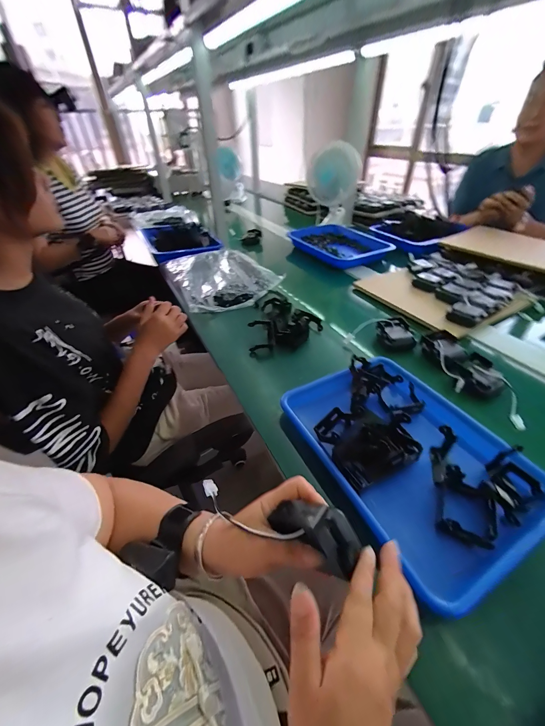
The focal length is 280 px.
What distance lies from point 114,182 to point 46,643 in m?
2.841

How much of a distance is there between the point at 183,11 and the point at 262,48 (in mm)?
394

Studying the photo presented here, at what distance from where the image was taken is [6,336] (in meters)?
0.525

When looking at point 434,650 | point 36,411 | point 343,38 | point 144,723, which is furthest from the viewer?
point 343,38

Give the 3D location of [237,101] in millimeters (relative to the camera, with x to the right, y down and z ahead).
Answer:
(-258, -1948, 2110)

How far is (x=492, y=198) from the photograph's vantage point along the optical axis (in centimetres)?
109.6

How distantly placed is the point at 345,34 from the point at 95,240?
48.51 inches

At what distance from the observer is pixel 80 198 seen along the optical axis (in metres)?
1.399

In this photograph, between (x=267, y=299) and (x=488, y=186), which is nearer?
(x=267, y=299)

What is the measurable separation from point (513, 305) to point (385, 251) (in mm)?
420

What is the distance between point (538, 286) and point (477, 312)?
345 mm

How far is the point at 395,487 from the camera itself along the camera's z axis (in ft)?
1.259

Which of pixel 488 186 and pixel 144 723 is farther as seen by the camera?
pixel 488 186

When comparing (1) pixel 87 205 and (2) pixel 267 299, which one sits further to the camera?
(1) pixel 87 205

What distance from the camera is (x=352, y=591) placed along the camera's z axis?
0.224 metres

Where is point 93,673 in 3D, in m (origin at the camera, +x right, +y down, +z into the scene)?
(-0.111, 0.193, 0.176)

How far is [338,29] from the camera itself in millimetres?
851

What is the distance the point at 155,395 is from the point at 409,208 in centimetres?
138.3

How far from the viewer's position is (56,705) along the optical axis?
0.499 feet

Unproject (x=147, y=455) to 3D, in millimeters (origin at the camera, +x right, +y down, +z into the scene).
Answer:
(-322, 238, 731)

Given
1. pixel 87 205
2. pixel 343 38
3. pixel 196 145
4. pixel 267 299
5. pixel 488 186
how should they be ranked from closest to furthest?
pixel 267 299, pixel 343 38, pixel 488 186, pixel 87 205, pixel 196 145

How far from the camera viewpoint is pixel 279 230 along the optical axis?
1772 millimetres

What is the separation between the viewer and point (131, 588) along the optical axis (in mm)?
228
